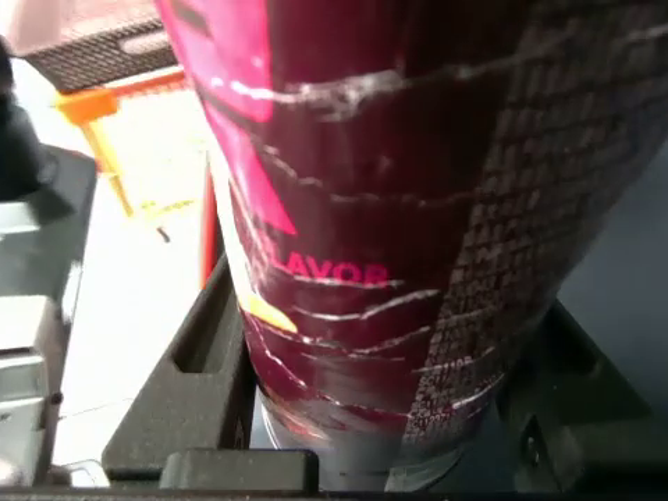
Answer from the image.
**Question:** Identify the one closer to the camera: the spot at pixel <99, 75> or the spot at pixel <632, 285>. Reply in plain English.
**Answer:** The closer one is the spot at pixel <632, 285>.

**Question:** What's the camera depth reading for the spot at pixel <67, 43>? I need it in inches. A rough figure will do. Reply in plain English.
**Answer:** About 23 in.

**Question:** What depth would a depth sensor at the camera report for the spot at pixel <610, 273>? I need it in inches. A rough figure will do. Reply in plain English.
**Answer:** 9 in or so.

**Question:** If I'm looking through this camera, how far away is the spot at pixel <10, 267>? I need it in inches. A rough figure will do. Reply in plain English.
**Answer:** About 15 in.

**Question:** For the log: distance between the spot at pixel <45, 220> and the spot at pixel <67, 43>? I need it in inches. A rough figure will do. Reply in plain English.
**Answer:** Roughly 12 in in a straight line.

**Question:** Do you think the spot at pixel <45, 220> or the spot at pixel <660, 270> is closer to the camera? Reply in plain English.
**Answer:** It's the spot at pixel <660, 270>.

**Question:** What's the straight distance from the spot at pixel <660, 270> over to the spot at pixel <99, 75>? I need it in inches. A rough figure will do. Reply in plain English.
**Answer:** I get 27 in.

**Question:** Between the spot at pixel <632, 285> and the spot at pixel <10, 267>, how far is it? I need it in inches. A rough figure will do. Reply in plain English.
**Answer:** Just about 18 in.

